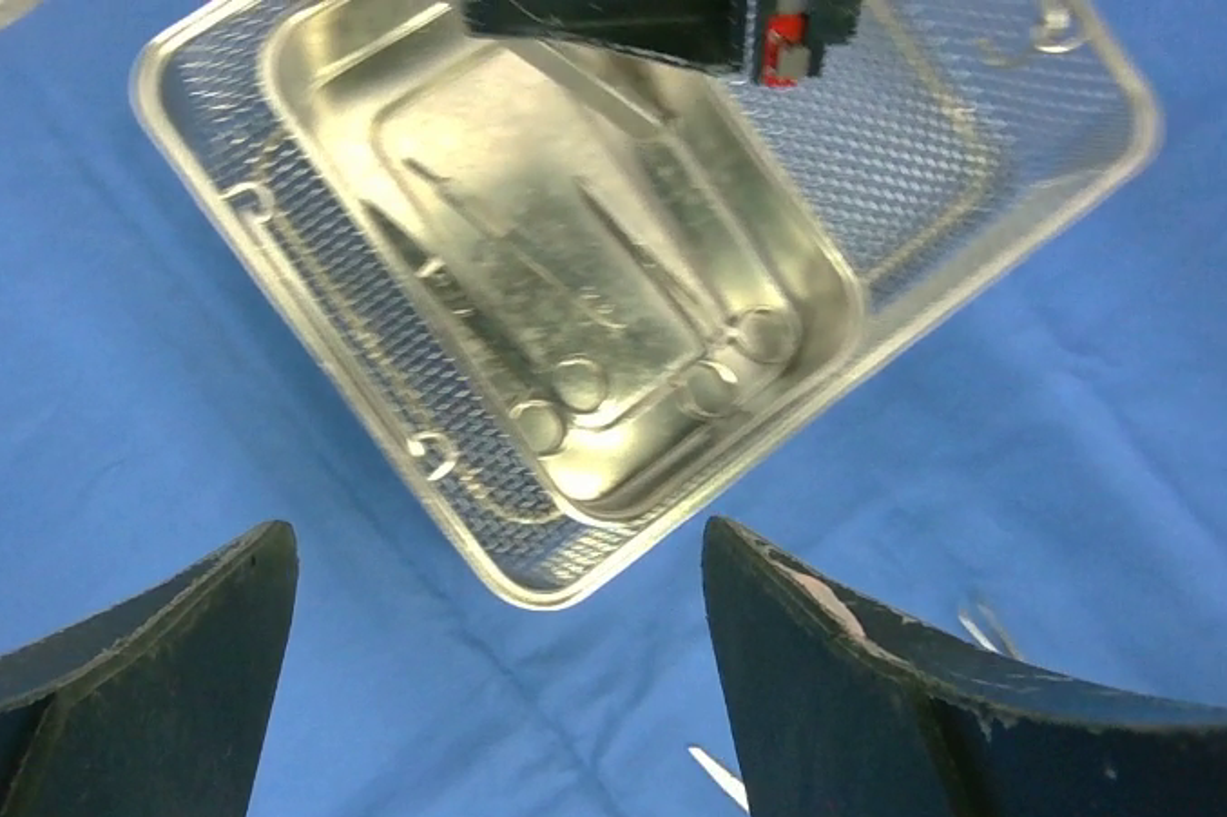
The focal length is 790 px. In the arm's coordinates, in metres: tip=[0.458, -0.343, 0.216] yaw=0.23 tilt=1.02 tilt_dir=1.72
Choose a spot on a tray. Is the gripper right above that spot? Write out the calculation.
Tray: at (323, 345)
Where the gripper would land: (449, 538)
Gap right in the image ≈ -0.044 m
Gap up in the image ≈ 0.067 m
Image right, in the arm's axes = (cos(yaw), sin(yaw)) = (cos(0.23), sin(0.23)) = (0.974, 0.228)
Image up, in the arm's axes = (-sin(yaw), cos(yaw)) = (-0.228, 0.974)
Move = gap right × image right + gap up × image up = -0.044 × (0.974, 0.228) + 0.067 × (-0.228, 0.974) = (-0.058, 0.055) m
New position = tip + move = (0.458, -0.343) + (-0.058, 0.055) = (0.400, -0.288) m
Length of the move = √((-0.058)² + 0.055²) = 0.080 m
Lined up (within 0.02 m)? 0.080 ≥ 0.02, so no
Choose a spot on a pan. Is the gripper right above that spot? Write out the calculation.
Pan: at (740, 218)
Where the gripper would land: (449, 538)
Gap right in the image ≈ 0.137 m
Gap up in the image ≈ 0.146 m
Image right, in the arm's axes = (cos(yaw), sin(yaw)) = (cos(0.23), sin(0.23)) = (0.974, 0.228)
Image up, in the arm's axes = (-sin(yaw), cos(yaw)) = (-0.228, 0.974)
Move = gap right × image right + gap up × image up = 0.137 × (0.974, 0.228) + 0.146 × (-0.228, 0.974) = (0.100, 0.173) m
New position = tip + move = (0.458, -0.343) + (0.100, 0.173) = (0.558, -0.170) m
Length of the move = √(0.100² + 0.173²) = 0.200 m
Lined up (within 0.02 m)? 0.200 ≥ 0.02, so no
